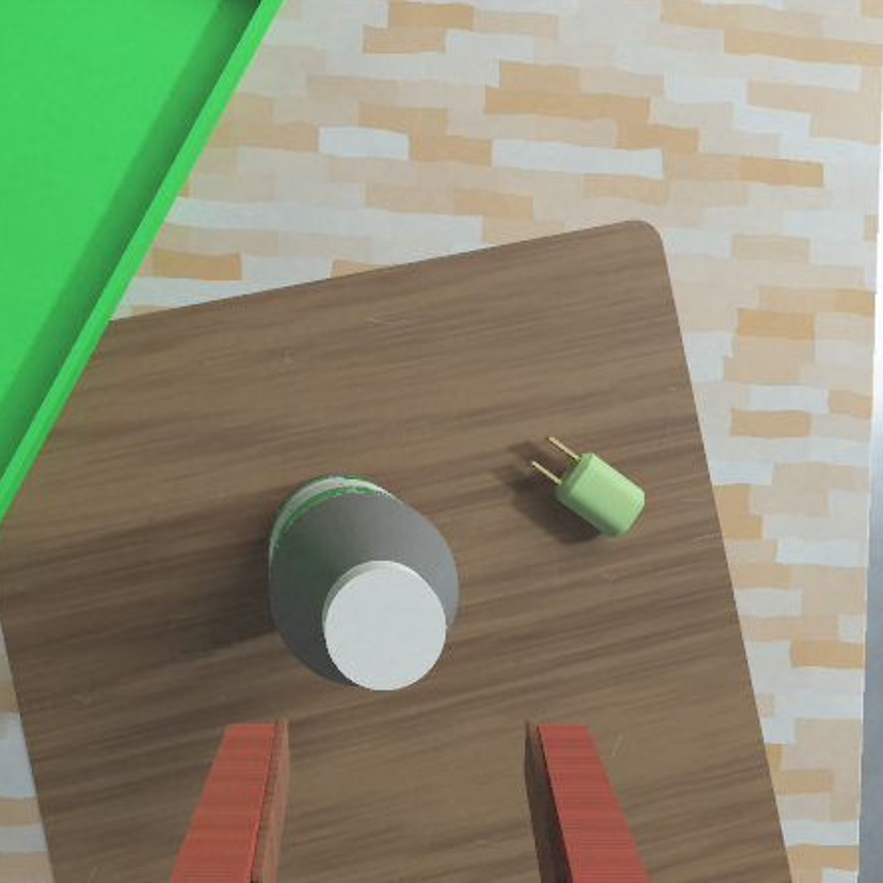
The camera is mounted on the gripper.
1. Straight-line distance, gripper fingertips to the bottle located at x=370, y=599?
10.5 cm.
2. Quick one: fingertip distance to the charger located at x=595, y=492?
28.8 cm.
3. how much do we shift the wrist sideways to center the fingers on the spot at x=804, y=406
18.0 cm right.
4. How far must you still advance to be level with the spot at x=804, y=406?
30.2 cm.
